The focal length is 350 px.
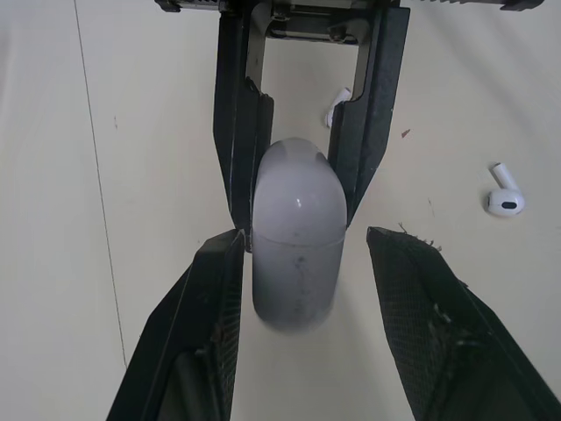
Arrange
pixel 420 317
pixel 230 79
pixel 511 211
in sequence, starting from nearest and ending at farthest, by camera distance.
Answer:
pixel 420 317, pixel 230 79, pixel 511 211

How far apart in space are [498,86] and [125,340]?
0.286m

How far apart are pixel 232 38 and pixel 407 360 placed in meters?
0.093

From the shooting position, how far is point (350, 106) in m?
0.096

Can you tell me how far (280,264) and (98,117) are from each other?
0.910 ft

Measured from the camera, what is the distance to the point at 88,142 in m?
0.285

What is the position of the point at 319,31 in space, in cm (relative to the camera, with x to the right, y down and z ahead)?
(1.3, -6.0, 11.4)

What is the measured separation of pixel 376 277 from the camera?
0.285 ft

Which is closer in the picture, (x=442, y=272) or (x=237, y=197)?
(x=442, y=272)

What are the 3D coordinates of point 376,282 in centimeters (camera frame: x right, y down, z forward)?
(2.4, 1.8, 8.7)

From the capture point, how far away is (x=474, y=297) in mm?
66

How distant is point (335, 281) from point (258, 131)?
0.160 ft

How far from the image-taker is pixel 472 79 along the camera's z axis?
0.211 metres

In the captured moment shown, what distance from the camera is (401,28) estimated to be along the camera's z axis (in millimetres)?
93

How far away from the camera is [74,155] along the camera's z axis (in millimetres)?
286

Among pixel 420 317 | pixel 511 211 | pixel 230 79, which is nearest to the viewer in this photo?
pixel 420 317

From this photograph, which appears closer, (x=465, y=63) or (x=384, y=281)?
(x=384, y=281)

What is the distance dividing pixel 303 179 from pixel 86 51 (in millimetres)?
330

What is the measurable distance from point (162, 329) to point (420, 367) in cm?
5.0

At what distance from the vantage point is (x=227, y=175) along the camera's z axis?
10.2 centimetres

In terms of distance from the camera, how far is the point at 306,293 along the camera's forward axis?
7.6 cm

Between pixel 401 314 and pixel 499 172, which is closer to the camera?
pixel 401 314

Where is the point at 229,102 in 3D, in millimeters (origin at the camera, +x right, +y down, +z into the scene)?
(-15, -31, 99)
